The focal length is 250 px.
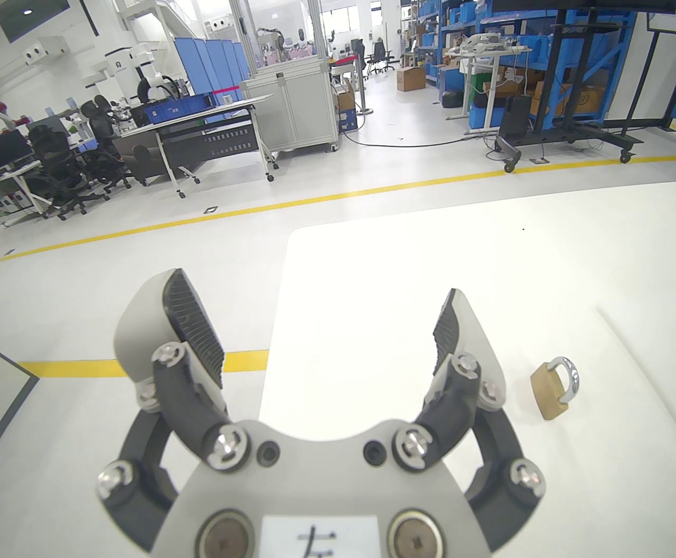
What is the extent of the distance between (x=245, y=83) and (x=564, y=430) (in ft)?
10.743

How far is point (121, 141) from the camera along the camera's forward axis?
306.5cm

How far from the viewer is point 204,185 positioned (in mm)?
2909

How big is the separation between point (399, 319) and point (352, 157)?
8.825 feet

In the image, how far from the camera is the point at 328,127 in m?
2.815

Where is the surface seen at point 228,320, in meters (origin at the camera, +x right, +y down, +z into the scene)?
(-0.545, 0.225, 1.374)

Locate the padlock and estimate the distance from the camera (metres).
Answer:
[548, 394], 0.222 metres

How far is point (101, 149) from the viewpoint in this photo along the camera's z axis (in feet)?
10.992

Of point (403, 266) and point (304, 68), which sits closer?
point (403, 266)

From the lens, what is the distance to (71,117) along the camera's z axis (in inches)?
131.65

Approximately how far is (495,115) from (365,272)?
3211 mm

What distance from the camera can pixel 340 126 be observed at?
134.16 inches

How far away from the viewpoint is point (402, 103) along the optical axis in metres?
4.062

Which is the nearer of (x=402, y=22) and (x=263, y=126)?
(x=263, y=126)

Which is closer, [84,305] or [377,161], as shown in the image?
[84,305]

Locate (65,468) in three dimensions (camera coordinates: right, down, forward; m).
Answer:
(-1.119, 0.807, 0.946)

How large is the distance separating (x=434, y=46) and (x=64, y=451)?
258.46 inches

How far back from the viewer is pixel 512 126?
1.943 m
